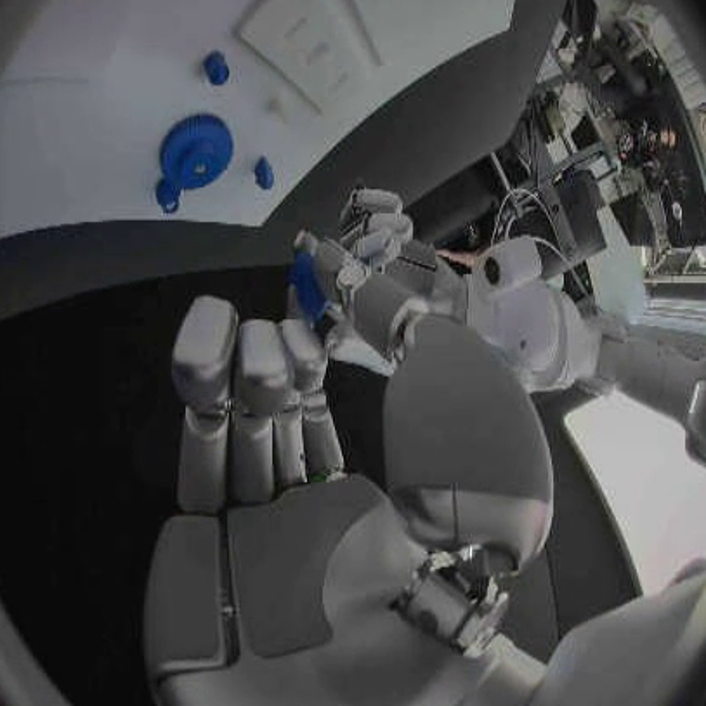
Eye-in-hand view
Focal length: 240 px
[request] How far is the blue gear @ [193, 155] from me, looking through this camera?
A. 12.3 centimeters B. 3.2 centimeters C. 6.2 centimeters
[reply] A
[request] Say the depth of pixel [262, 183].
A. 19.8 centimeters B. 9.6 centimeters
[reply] A
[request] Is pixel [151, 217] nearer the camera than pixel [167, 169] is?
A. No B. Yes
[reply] A
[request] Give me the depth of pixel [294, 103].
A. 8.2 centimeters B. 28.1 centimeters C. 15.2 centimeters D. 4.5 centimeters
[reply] C
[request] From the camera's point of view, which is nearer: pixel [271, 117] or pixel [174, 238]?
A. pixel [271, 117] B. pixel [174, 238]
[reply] A
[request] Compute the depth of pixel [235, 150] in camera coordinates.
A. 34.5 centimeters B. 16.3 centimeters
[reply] B
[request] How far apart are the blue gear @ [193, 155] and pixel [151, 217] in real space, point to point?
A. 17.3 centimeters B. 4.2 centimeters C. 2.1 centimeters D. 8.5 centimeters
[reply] D
